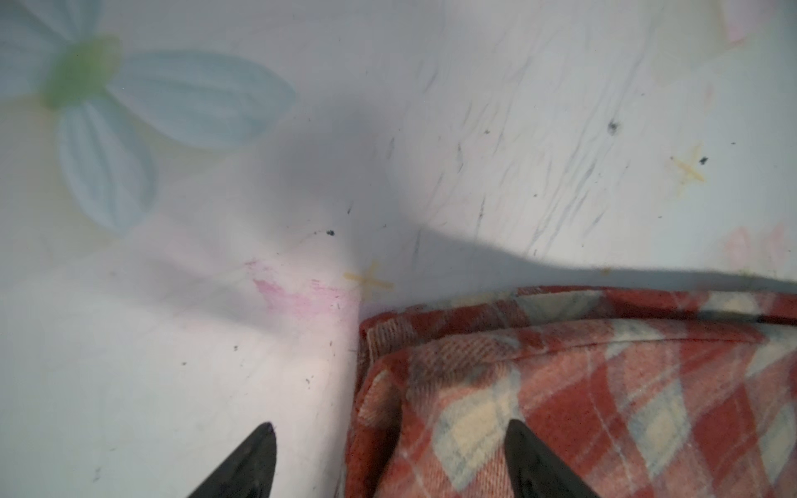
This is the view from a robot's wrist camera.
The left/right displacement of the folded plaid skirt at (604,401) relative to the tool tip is 11.2 centimetres right.
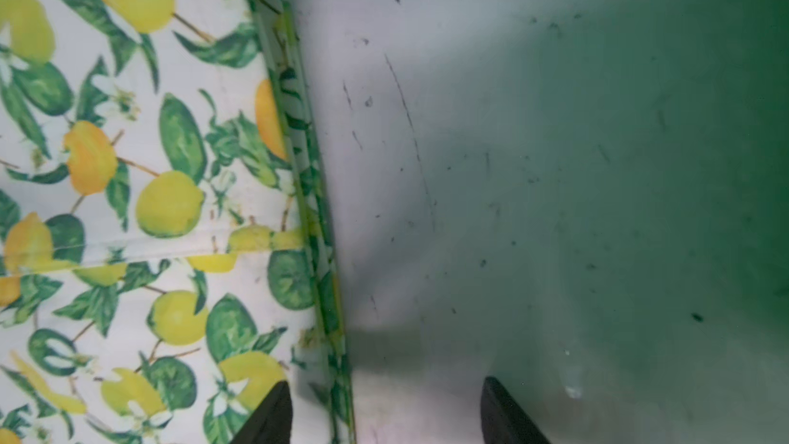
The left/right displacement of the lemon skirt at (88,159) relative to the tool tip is 9.6 centimetres left.
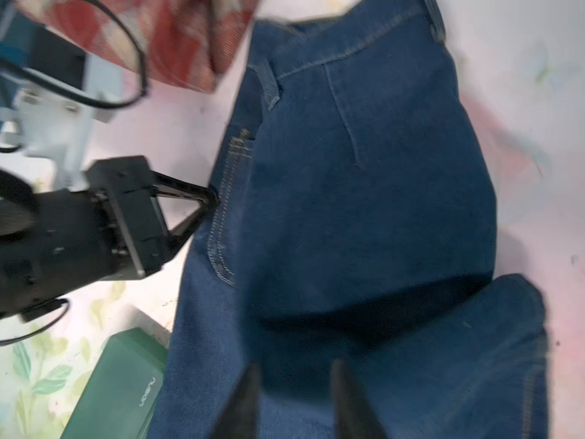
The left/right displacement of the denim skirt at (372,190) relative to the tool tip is 6.7 centimetres right.
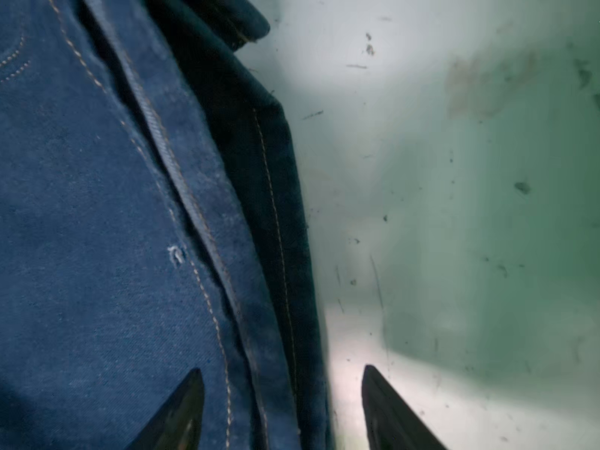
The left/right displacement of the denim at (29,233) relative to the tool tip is 12.6 centimetres left.
